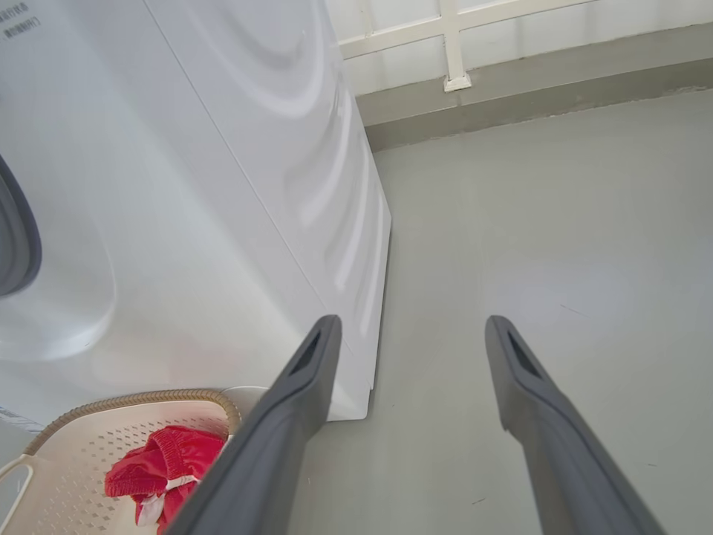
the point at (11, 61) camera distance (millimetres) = 197
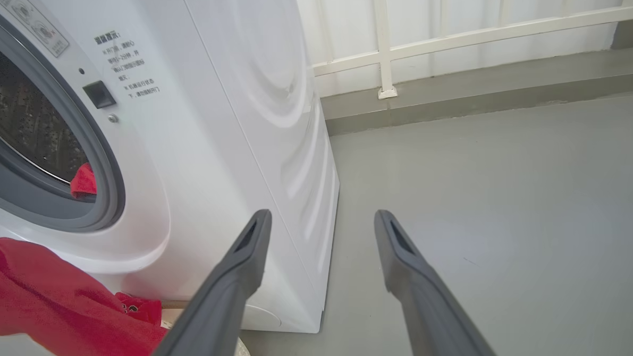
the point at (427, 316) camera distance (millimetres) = 62
